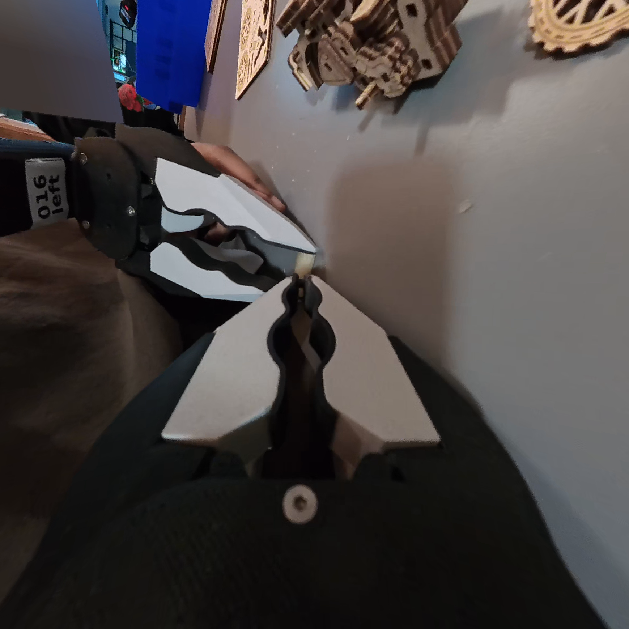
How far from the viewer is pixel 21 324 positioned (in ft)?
0.649

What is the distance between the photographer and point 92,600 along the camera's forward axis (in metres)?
0.040

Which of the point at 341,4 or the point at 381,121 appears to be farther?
the point at 381,121

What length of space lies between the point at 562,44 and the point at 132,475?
0.132 meters

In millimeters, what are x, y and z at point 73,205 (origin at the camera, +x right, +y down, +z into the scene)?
(-157, -71, 180)

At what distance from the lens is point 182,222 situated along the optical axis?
187 mm

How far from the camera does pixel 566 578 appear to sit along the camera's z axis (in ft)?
0.159

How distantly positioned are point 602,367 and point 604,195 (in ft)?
0.119

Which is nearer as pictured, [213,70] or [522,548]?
[522,548]

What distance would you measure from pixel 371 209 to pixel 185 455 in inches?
4.35

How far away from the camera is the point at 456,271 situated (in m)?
0.092

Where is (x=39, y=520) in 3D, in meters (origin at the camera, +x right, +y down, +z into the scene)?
(-0.141, 0.105, 0.147)

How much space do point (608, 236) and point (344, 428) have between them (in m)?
0.070

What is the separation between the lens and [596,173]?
0.064 metres

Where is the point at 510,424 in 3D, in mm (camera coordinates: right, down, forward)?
(51, 28, 79)

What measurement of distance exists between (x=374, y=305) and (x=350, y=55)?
9.0 centimetres

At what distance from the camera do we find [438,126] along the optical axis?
0.097m

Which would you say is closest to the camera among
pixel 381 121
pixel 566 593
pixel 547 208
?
pixel 566 593

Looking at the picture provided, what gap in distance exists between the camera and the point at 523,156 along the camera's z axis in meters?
0.076

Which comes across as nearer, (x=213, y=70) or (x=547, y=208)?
(x=547, y=208)

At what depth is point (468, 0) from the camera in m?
0.088

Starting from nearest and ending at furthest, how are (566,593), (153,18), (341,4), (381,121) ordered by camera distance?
1. (566,593)
2. (341,4)
3. (381,121)
4. (153,18)

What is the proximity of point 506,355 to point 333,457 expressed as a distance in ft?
0.313
